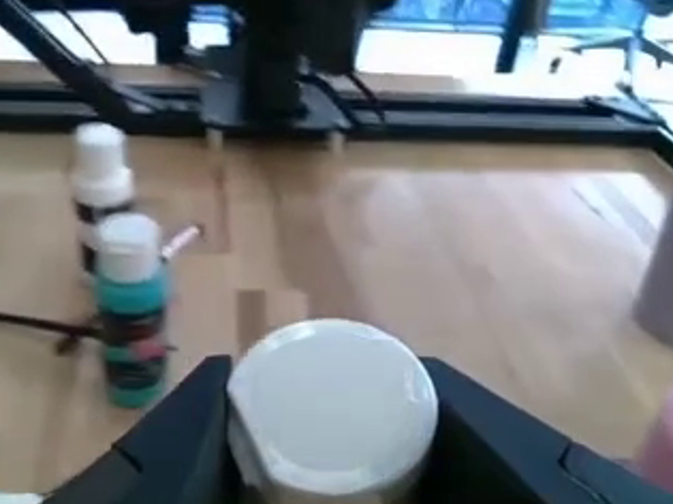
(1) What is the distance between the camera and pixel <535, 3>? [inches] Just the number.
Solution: 101.7
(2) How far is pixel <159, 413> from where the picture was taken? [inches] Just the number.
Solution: 3.1
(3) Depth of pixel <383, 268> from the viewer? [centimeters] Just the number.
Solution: 48.0
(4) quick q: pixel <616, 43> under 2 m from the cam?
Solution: Nope
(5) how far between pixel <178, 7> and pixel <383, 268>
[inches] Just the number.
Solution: 9.2
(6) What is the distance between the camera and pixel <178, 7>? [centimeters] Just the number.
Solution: 31.1
